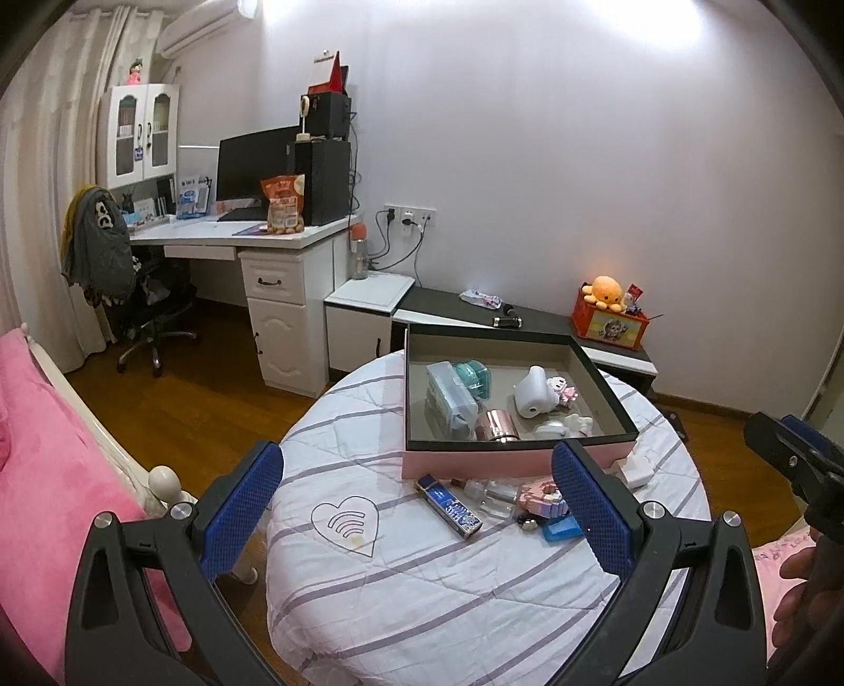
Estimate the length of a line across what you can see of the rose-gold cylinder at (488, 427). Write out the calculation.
Actual size ≈ 4.3 cm
Edges: (475, 429), (514, 424)
Size in the image = √((514 - 475)² + (429 - 424)²) = 39 px
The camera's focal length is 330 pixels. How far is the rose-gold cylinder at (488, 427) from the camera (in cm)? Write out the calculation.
Distance from the camera = focal length · actual size / size in the image = 330 · 4.3 / 39 = 36.4 cm
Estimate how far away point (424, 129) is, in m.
1.21
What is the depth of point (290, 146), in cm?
104.7
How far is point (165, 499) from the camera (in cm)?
40.6
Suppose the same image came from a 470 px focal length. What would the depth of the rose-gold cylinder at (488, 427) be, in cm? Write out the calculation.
Distance from the camera = focal length · actual size / size in the image = 470 · 4.3 / 39 = 51.8 cm
